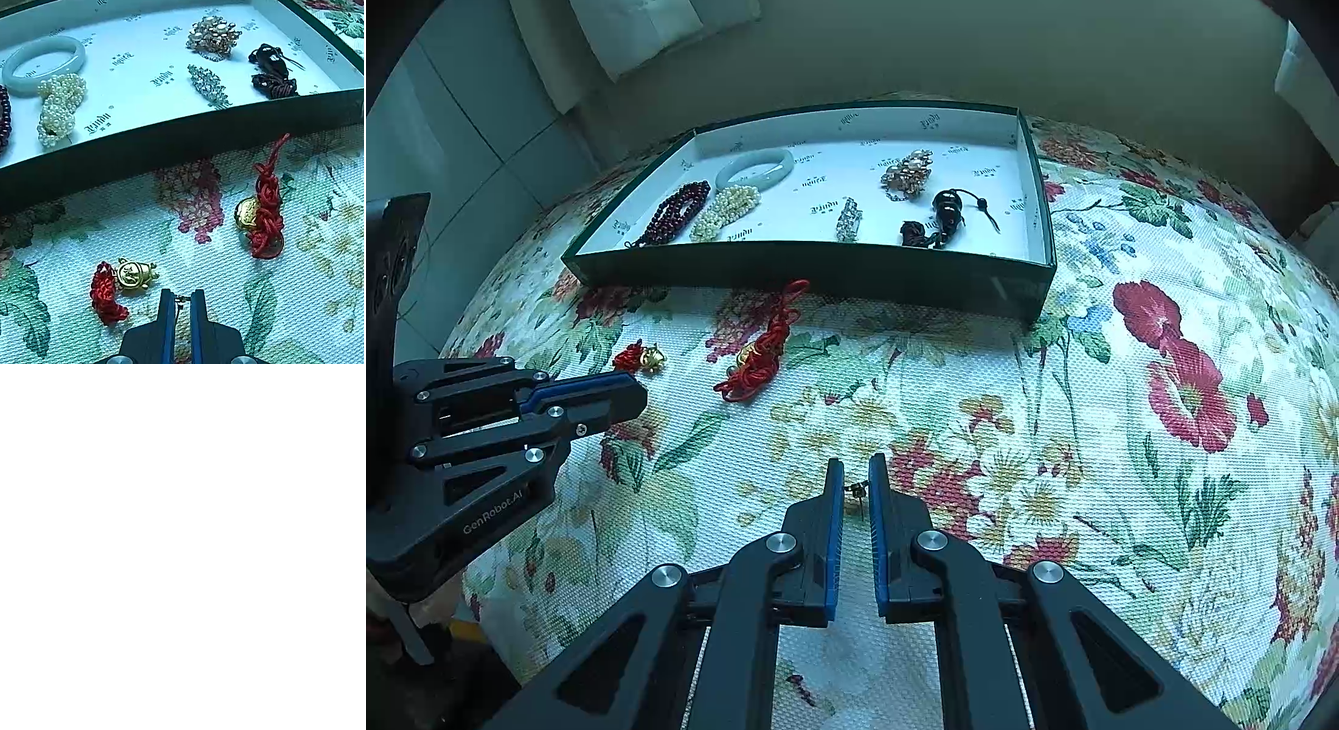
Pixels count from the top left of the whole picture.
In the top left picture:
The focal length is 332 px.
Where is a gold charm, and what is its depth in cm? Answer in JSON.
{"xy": [124, 281], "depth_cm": 14.2}
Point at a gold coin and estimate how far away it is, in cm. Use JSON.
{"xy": [261, 208], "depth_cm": 15.6}
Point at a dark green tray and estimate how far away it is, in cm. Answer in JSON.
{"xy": [86, 178], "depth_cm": 16.4}
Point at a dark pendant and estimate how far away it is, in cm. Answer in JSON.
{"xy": [272, 73], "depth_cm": 22.0}
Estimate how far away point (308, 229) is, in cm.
16.4
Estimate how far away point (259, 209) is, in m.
0.16
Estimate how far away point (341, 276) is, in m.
0.15
